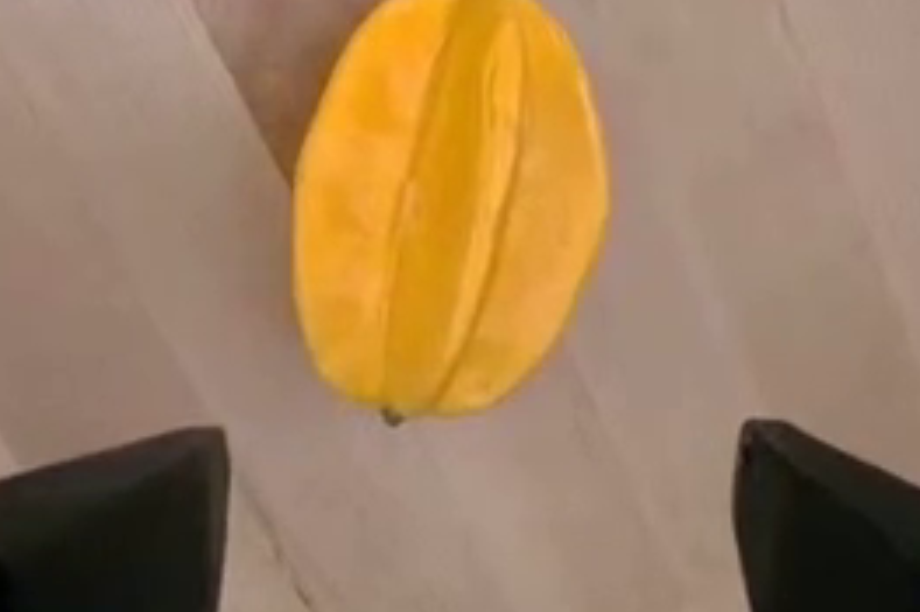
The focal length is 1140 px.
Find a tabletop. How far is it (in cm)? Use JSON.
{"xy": [907, 99], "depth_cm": 31.9}
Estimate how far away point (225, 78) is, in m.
0.28
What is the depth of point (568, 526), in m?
0.32
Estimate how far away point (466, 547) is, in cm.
31.8
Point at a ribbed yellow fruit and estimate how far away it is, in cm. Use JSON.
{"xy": [449, 197], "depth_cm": 23.8}
